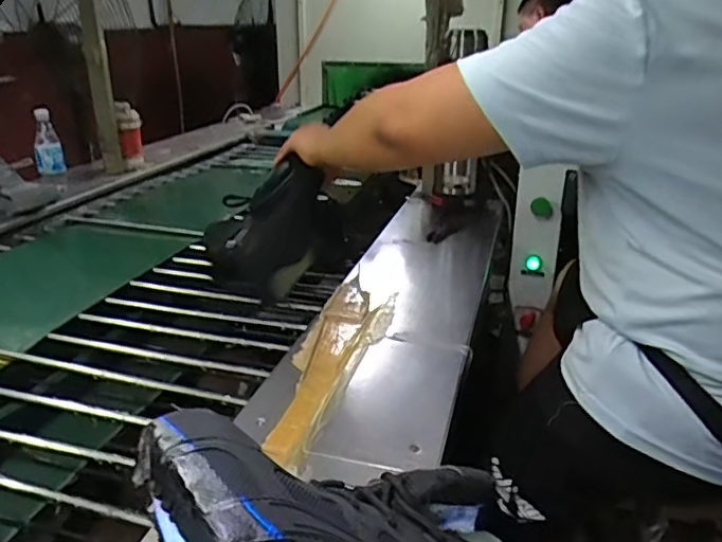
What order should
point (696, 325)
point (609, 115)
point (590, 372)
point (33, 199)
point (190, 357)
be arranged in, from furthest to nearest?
point (33, 199) → point (190, 357) → point (590, 372) → point (696, 325) → point (609, 115)

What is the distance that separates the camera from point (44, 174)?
1516mm

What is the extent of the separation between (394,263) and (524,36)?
1.857 feet

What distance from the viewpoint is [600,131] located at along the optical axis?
1.938 ft

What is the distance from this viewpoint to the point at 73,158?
225.4 cm

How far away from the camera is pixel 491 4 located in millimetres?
2319

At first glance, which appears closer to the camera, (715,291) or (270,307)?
(715,291)

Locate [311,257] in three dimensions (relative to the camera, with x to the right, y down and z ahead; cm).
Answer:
(-8.1, -2.2, 99.6)

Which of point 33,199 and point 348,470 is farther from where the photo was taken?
point 33,199

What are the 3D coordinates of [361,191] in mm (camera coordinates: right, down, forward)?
(1, -167, 1262)

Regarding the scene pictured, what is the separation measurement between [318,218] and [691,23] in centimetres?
69.5

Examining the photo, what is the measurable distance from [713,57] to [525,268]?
0.759m

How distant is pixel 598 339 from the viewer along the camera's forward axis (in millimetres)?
745

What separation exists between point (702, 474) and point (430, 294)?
468mm

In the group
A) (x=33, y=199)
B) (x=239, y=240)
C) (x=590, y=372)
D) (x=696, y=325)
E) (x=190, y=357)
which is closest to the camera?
(x=696, y=325)

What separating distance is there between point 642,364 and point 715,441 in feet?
0.356

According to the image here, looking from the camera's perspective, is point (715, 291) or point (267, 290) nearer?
point (715, 291)

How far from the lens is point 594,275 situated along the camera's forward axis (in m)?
0.731

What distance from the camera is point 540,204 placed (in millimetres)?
1220

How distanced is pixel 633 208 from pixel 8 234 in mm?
1266

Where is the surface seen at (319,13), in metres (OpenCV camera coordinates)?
(-0.183, -1.125, 2.635)

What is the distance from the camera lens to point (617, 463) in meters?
0.729

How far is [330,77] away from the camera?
2748 millimetres
